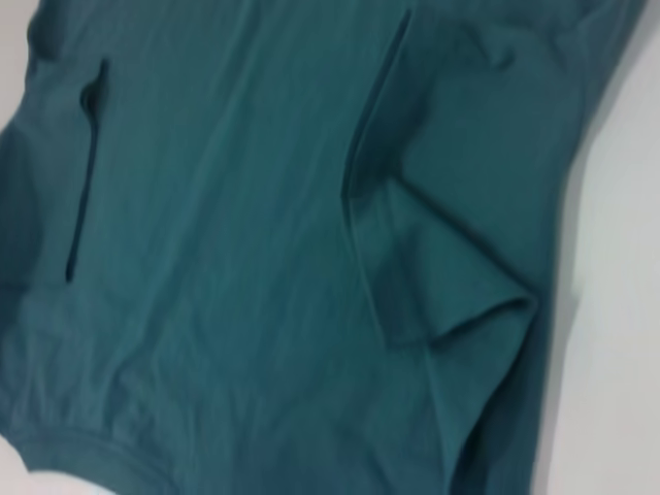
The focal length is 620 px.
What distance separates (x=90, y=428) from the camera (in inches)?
15.50

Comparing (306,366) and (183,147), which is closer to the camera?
(306,366)

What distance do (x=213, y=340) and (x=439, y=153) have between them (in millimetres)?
164

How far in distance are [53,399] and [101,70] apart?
0.824ft

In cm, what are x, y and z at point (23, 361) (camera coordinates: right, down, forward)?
(-22.3, 8.0, 45.0)

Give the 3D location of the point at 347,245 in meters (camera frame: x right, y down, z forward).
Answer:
(0.006, -0.002, 0.327)

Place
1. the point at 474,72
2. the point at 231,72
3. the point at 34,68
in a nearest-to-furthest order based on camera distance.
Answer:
the point at 474,72 < the point at 231,72 < the point at 34,68

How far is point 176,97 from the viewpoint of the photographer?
43.6cm

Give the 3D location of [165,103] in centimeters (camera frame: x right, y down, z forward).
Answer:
(-12.0, -10.2, 44.1)

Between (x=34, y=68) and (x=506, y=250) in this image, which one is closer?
(x=506, y=250)

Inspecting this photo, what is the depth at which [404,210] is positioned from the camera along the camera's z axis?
12.10 inches

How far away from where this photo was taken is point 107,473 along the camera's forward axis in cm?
37.6

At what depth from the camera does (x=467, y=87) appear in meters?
0.314

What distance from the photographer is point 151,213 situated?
1.374 ft

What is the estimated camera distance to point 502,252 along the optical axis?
10.96 inches

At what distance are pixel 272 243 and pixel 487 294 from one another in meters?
0.135

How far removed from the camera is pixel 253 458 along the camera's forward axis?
32.5 centimetres

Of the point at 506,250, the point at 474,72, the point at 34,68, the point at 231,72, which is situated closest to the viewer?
the point at 506,250

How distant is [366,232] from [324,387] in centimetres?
8.0

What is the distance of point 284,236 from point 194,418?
0.371 feet

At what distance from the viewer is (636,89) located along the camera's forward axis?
0.270 m

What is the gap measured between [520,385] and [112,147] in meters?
0.339

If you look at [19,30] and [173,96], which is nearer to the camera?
[173,96]
